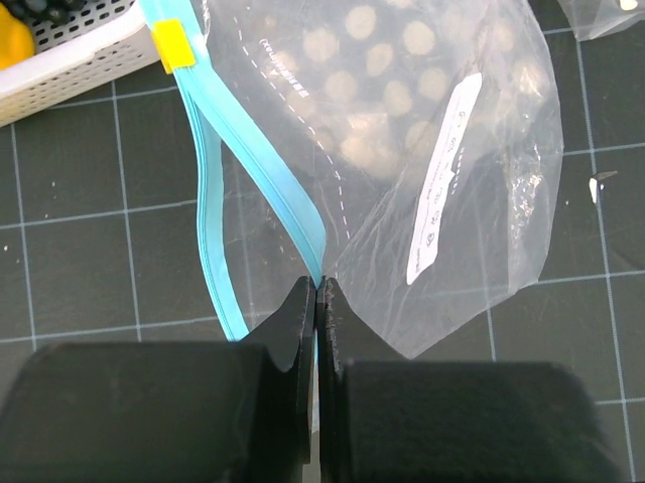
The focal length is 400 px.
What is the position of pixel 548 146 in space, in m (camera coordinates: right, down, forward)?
(0.196, -0.083, 0.341)

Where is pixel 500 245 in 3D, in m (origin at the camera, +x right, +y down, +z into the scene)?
(0.154, 0.003, 0.342)

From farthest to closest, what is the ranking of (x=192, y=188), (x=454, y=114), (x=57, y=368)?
1. (x=192, y=188)
2. (x=454, y=114)
3. (x=57, y=368)

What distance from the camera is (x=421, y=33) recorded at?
0.336 m

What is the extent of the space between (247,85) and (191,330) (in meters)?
0.226

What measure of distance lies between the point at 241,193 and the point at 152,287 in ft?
0.397

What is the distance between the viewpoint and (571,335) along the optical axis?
0.339 meters

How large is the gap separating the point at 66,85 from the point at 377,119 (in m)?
0.270

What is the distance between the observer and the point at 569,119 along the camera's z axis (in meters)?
0.341

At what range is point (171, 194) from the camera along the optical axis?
1.196 ft

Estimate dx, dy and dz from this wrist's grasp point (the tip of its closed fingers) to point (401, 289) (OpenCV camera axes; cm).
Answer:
(7.1, 2.4, 19.7)

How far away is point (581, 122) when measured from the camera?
0.340 meters

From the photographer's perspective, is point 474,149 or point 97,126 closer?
point 474,149

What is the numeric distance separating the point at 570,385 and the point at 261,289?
33.5 centimetres

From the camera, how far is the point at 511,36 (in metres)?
0.336

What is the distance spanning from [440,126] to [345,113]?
3.27 inches

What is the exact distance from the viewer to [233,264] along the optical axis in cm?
36.0

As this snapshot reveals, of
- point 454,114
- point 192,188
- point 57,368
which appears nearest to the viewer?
point 57,368

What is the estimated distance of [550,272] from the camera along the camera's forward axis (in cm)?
34.1

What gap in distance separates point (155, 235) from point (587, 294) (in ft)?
1.273

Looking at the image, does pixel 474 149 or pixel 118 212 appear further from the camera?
pixel 118 212

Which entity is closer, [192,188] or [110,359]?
[110,359]

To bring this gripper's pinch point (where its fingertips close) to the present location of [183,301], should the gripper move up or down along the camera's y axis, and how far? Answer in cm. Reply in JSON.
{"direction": "down", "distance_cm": 3.7}

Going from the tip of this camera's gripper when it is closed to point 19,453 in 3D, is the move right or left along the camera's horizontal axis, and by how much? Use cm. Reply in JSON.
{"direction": "left", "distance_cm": 2.0}

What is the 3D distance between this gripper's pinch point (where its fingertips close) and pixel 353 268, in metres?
0.201

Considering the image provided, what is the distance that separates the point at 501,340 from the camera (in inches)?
13.49

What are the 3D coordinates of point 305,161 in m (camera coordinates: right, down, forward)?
(-0.016, -0.070, 0.345)
